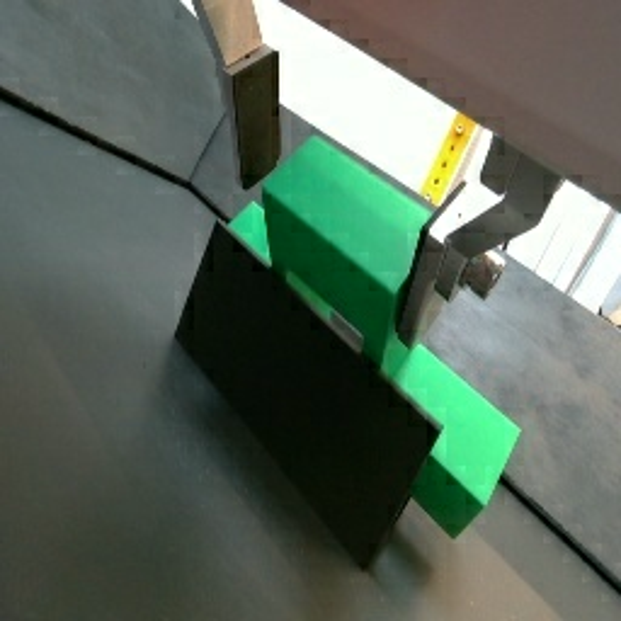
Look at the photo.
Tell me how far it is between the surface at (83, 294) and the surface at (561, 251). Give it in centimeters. approx. 53.6 centimeters
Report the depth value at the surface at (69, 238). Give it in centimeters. approx. 20.1 centimeters
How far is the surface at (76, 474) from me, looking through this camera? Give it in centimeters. approx. 10.0 centimeters
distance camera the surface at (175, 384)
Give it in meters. approx. 0.157 meters
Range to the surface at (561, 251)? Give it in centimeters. approx. 48.4 centimeters
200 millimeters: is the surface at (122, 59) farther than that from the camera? yes
